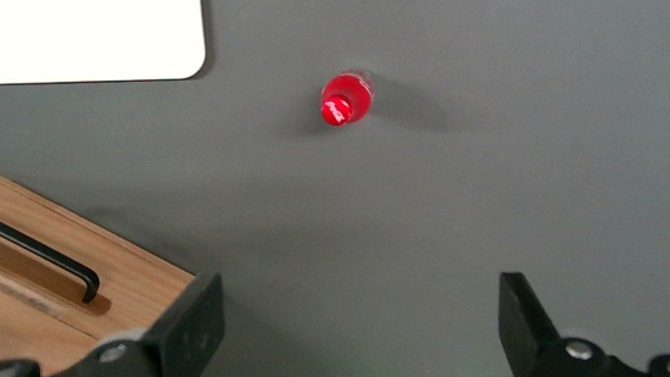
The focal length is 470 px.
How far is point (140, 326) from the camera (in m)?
0.54
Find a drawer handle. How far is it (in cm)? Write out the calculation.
Pixel: (48, 255)
Edges: (7, 224), (97, 293)
Span in the image = sqrt((97 - 7)**2 + (293 - 224)**2) = 113 px
Physical span ~ 13.0 cm
Distance from the camera = focal length * physical span / span in the image = 470 * 13.0 / 113 = 54.1 cm
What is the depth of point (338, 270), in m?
0.66
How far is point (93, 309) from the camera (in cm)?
52.6
